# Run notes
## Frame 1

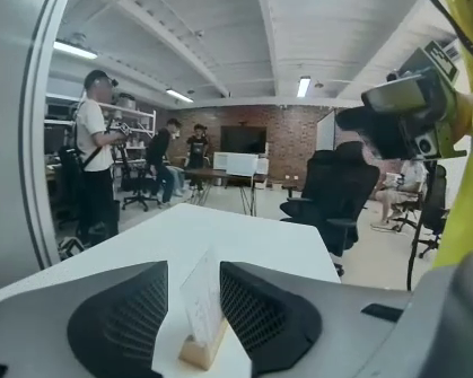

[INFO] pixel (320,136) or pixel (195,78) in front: pixel (320,136)
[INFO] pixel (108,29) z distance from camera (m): 1.48
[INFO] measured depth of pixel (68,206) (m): 1.62
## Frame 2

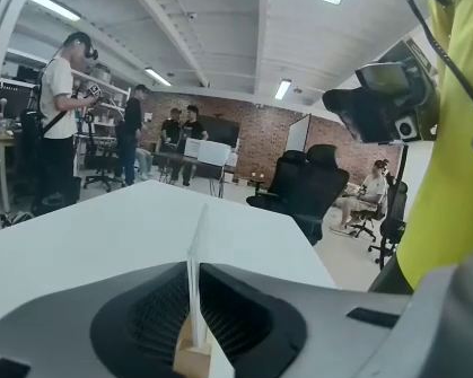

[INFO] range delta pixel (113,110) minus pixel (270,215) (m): 2.41
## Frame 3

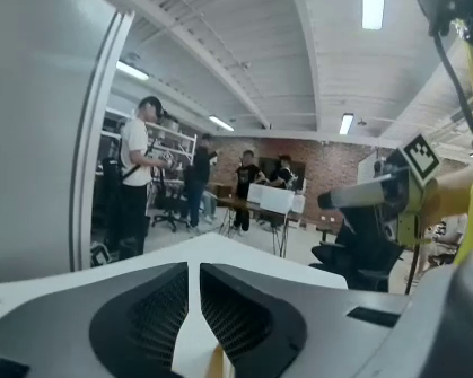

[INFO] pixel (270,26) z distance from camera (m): 1.63
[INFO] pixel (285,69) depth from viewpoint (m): 2.50
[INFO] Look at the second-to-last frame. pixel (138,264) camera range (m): 0.24
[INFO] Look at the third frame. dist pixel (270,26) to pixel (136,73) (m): 2.09
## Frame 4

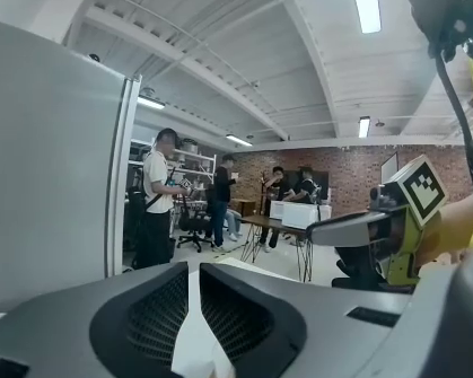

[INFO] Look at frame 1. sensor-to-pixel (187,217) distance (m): 0.66
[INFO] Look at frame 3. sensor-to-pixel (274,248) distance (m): 2.94
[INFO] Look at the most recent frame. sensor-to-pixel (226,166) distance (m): 2.98
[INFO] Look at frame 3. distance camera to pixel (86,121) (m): 0.30
